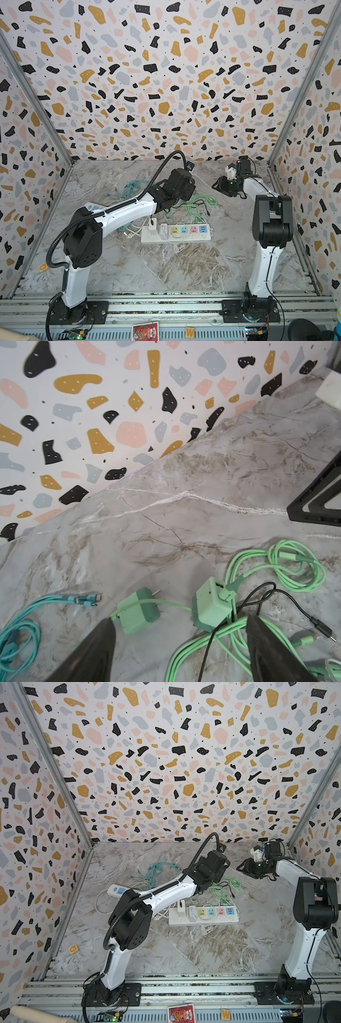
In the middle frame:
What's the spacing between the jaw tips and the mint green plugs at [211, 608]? Roughly 126 millimetres
